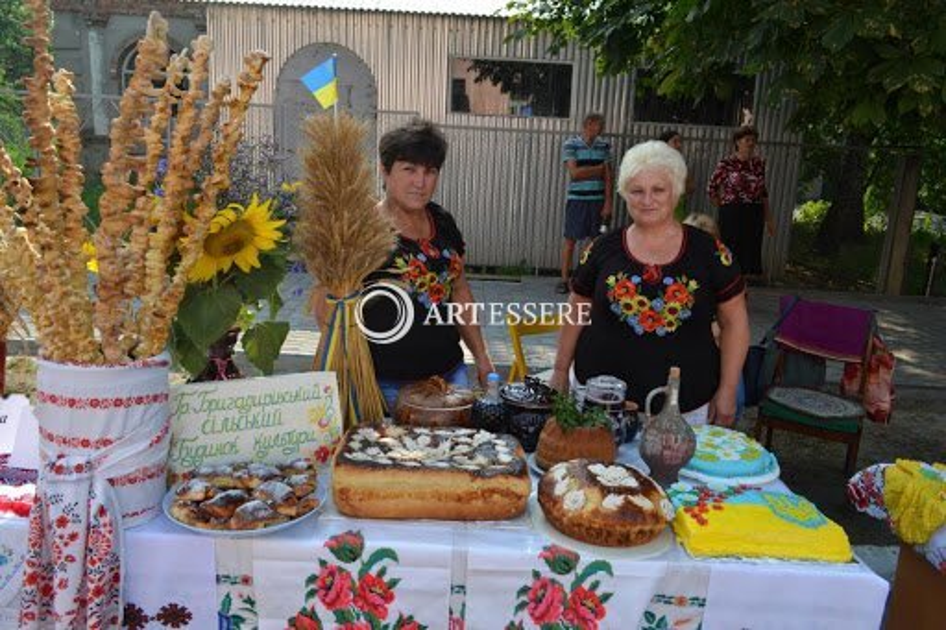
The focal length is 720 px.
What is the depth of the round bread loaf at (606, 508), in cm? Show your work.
Edge pixels: (537, 497), (673, 511)
Actual size ≈ 25.9 cm
Size in pixels = √((673 − 537)² + (511 − 497)²) = 137 px
Depth = focal length × actual size / size in pixels = 720 × 25.9 / 137 = 136.1 cm
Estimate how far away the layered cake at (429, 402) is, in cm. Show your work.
Edge pixels: (396, 399), (473, 404)
Actual size ≈ 18.9 cm
Size in pixels = √((473 − 396)² + (404 − 399)²) = 77 px
Depth = focal length × actual size / size in pixels = 720 × 18.9 / 77 = 176.7 cm
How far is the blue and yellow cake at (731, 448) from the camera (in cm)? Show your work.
Edge pixels: (690, 459), (778, 474)
Actual size ≈ 21.2 cm
Size in pixels = √((778 − 690)² + (474 − 459)²) = 89 px
Depth = focal length × actual size / size in pixels = 720 × 21.2 / 89 = 171.5 cm
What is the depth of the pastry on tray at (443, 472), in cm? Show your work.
Edge pixels: (331, 473), (530, 477)
Actual size ≈ 39.2 cm
Size in pixels = √((530 − 331)² + (477 − 473)²) = 199 px
Depth = focal length × actual size / size in pixels = 720 × 39.2 / 199 = 141.8 cm
